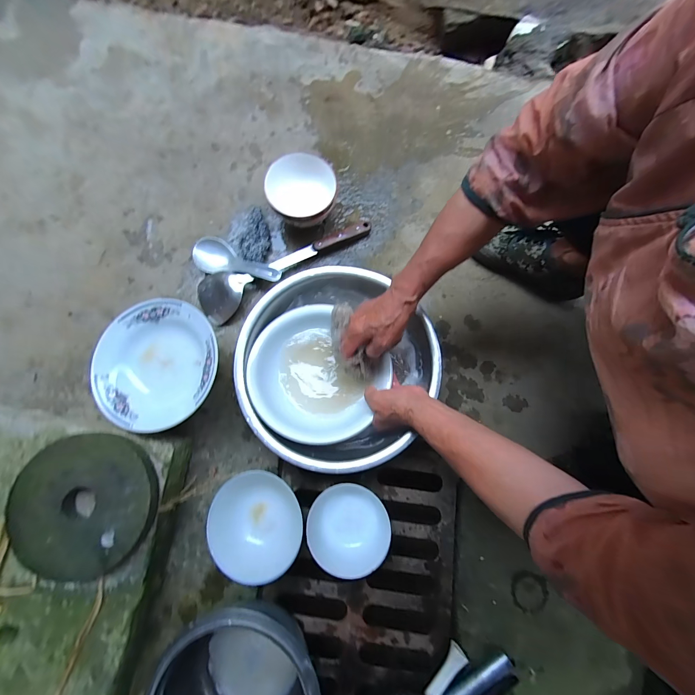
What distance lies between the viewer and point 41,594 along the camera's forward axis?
0.433 metres

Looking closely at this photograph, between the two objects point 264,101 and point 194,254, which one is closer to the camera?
point 194,254

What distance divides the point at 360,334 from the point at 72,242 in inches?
25.33

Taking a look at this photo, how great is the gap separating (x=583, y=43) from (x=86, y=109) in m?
1.183

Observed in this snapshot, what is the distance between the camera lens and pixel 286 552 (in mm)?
463

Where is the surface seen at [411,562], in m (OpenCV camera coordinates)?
(0.105, 0.352, 0.502)

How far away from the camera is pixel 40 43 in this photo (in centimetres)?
71.6

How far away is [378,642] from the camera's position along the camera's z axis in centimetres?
48.0

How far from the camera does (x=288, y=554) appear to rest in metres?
0.460

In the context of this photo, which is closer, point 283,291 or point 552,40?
point 283,291

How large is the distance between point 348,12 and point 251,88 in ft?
1.663

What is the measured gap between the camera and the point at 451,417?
15.30 inches

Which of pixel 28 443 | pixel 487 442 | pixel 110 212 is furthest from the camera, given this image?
pixel 110 212

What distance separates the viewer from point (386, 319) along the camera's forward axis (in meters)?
0.404

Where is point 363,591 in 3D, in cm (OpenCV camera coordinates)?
(2.6, 39.3, 49.4)

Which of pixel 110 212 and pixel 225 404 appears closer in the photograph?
pixel 225 404

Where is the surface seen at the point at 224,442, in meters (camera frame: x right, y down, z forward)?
(-0.216, 0.166, 0.538)

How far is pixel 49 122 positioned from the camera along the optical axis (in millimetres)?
675

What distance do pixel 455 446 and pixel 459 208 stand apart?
0.891 feet

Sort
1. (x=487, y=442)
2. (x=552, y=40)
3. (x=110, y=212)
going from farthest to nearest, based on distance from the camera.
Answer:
1. (x=552, y=40)
2. (x=110, y=212)
3. (x=487, y=442)

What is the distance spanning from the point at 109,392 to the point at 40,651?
356 mm

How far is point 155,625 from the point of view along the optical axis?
1.579ft

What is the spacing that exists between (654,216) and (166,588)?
753mm
